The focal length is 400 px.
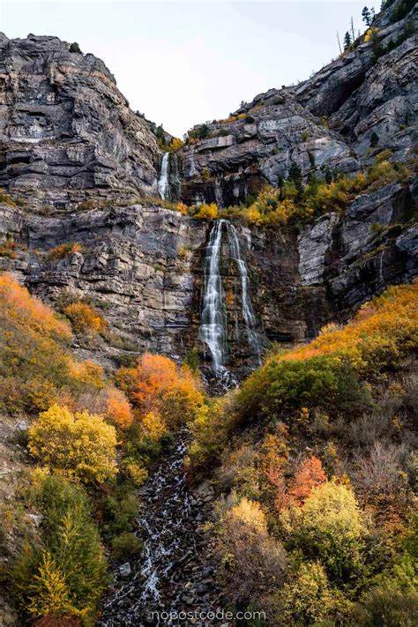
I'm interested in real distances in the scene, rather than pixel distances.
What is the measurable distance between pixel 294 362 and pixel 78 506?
10.8 m

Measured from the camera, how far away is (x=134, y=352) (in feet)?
113

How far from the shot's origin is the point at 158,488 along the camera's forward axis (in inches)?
752

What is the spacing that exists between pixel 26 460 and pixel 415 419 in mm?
14981

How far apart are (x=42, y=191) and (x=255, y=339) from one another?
32503mm

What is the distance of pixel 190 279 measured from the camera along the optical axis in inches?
1735

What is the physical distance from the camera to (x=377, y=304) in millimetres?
28453

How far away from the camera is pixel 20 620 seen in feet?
34.2

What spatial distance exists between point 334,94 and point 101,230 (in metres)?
57.8

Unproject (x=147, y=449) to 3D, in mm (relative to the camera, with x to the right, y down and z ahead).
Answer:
(-3329, 7376, 21734)

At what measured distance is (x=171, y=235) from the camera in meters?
46.3

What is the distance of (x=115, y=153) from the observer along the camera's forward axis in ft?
193

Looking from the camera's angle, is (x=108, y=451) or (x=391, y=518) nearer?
(x=391, y=518)

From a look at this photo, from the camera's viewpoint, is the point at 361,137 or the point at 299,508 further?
the point at 361,137

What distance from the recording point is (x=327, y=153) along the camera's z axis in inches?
2434

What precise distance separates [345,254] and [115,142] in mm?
37665

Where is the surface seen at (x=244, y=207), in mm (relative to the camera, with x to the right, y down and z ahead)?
(4895, -14504, 54844)

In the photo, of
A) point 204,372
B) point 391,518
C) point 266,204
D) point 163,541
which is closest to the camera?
point 391,518

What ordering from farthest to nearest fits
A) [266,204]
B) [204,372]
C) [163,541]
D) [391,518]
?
[266,204] → [204,372] → [163,541] → [391,518]

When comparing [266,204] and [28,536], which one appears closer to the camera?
[28,536]

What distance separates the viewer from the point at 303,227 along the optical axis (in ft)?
167

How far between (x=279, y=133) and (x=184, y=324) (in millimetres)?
43791

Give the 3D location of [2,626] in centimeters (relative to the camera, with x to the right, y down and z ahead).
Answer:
(-510, 771, 986)
